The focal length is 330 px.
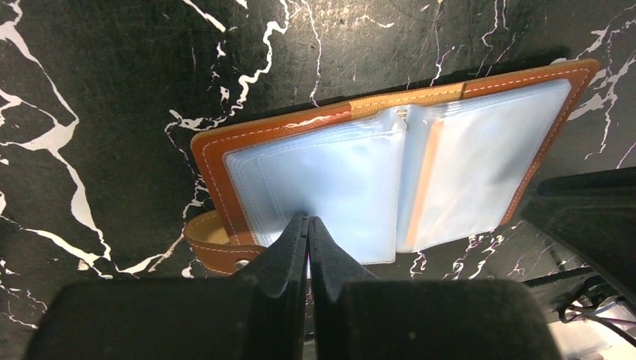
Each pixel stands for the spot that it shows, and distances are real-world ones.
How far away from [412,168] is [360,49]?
0.056 m

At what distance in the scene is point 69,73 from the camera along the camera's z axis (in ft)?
0.294

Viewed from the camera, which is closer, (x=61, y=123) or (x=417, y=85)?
(x=61, y=123)

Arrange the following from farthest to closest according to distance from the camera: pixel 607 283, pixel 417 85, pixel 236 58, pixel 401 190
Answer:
pixel 607 283 > pixel 401 190 > pixel 417 85 > pixel 236 58

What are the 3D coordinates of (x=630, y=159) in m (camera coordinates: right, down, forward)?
(0.194, -0.015, 0.195)

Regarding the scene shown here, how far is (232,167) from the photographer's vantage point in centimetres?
12.0

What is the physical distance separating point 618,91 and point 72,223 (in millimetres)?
246

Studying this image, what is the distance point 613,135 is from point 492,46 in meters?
0.116

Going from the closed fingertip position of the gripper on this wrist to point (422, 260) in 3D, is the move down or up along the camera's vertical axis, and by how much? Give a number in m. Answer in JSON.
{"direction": "down", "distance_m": 0.035}

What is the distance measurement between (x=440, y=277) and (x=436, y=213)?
104mm

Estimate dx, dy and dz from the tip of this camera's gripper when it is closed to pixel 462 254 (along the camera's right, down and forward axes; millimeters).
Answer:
(109, 33, 79)

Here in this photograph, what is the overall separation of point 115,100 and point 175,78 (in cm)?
2.0

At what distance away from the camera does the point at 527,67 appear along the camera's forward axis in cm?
12.8

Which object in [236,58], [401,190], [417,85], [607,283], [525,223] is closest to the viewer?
[236,58]

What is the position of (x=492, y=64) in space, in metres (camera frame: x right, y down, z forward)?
(0.069, -0.045, 0.123)

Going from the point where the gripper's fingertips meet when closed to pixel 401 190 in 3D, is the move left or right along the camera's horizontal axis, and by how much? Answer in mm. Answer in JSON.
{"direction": "right", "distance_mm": 43}

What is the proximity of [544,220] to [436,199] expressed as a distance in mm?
45

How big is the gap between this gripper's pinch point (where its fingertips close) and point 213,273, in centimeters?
6.1

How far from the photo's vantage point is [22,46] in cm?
8.3

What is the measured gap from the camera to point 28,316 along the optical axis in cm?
15.8

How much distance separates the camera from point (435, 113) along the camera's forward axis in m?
0.122

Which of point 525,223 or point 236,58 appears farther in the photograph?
point 525,223

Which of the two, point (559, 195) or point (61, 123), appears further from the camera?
point (559, 195)

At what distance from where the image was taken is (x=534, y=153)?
5.93 inches

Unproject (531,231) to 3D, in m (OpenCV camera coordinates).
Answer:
(0.157, 0.034, 0.230)

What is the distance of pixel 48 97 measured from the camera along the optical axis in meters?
0.093

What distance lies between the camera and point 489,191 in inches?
6.44
